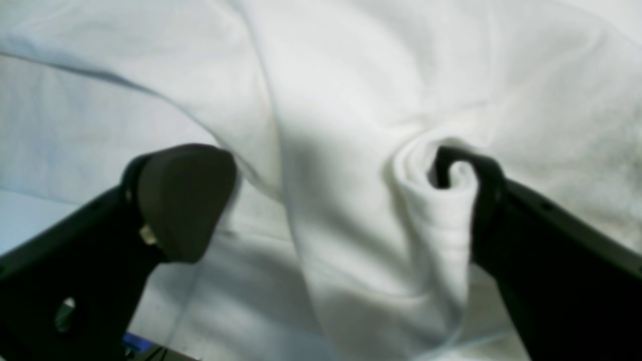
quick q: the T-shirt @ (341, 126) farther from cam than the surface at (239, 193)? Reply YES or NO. NO.
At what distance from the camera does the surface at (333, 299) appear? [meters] Approximately 0.150 m.
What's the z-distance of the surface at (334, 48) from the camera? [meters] Approximately 0.145 m.
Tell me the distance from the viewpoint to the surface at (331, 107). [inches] Approximately 5.7 in.
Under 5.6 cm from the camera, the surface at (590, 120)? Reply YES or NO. NO.
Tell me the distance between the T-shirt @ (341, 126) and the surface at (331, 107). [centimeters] Approximately 1.1 cm.
